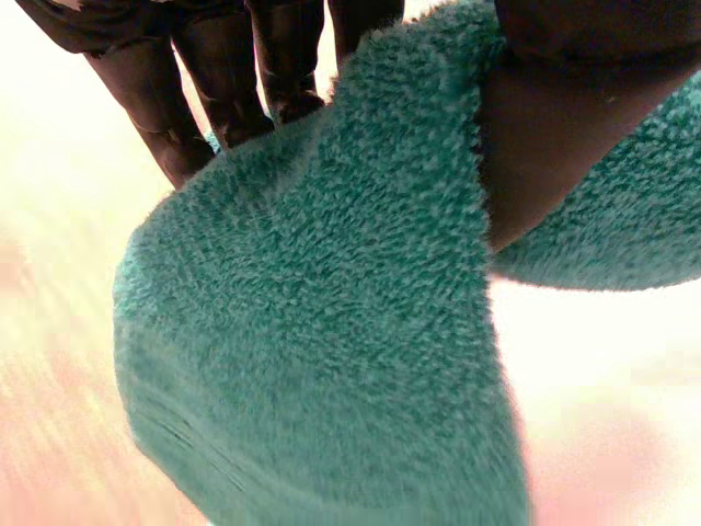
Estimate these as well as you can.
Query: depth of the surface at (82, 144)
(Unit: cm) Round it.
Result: 50cm.
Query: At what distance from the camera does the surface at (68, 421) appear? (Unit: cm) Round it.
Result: 49cm.
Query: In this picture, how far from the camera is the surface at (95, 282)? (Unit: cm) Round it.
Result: 51cm.
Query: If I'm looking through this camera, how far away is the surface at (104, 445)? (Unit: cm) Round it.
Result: 51cm.
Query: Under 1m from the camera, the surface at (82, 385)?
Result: Yes.
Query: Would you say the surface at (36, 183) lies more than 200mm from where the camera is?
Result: Yes.
